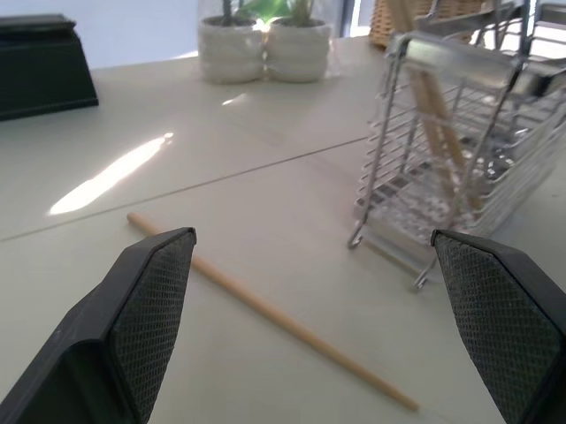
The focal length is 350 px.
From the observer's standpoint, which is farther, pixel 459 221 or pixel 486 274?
pixel 459 221

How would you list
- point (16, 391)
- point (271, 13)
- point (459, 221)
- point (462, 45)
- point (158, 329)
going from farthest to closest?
point (271, 13), point (459, 221), point (462, 45), point (158, 329), point (16, 391)

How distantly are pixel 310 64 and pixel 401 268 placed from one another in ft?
1.225

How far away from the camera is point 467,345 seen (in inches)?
3.35

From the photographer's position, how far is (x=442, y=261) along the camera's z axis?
3.93 inches

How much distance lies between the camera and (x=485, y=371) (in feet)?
0.255

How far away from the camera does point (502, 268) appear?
0.072 meters

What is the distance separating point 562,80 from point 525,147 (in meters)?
0.065

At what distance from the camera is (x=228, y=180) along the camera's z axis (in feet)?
1.053

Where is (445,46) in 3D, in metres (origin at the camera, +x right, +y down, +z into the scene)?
(0.076, -0.078, 0.161)

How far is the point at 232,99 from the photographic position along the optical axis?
47.7 cm

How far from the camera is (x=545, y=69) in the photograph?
13.7cm

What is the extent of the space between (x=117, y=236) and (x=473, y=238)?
24.2cm

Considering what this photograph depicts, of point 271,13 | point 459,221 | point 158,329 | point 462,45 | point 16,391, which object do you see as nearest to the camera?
point 16,391

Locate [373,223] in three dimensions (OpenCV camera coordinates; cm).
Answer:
(6.3, 0.6, 24.1)

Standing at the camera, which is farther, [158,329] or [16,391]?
[158,329]

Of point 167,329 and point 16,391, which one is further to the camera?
point 167,329

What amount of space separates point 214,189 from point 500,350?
26.5cm

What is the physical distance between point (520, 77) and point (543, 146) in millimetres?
121

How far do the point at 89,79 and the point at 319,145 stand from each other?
0.986ft

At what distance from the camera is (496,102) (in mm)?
151

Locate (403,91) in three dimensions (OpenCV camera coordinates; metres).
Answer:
(0.070, -0.071, 0.201)

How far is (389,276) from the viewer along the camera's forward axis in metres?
0.240
